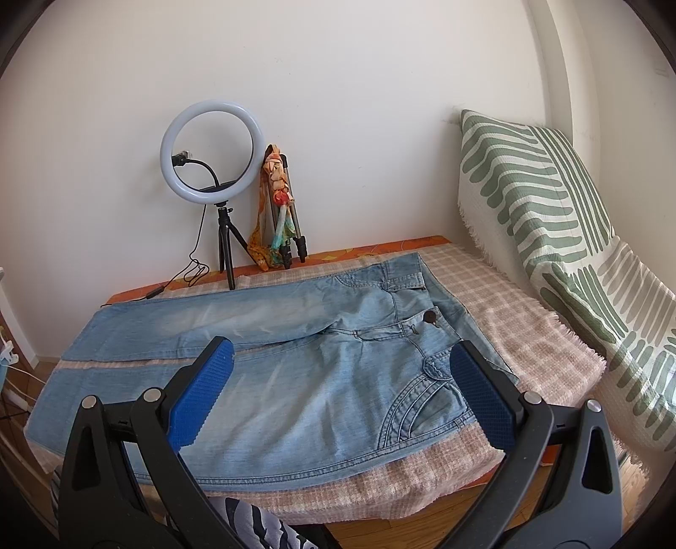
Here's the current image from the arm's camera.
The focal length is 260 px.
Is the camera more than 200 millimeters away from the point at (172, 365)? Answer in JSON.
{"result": true}
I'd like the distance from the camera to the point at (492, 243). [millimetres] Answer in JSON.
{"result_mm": 646}
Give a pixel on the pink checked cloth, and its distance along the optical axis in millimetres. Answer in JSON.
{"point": [486, 304], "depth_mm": 499}
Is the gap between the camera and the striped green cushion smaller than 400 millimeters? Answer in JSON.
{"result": false}
